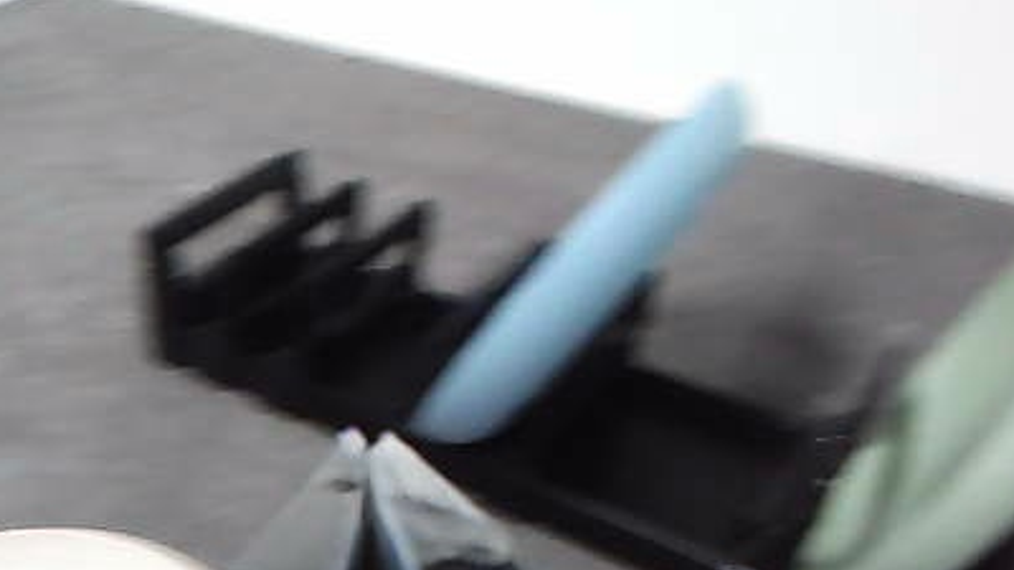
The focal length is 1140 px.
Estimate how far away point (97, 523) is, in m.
0.497
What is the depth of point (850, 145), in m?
0.781
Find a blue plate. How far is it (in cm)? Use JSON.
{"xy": [579, 285], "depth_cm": 40.6}
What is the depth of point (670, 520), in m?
0.486
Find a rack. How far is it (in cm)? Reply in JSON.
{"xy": [302, 295], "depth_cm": 53.2}
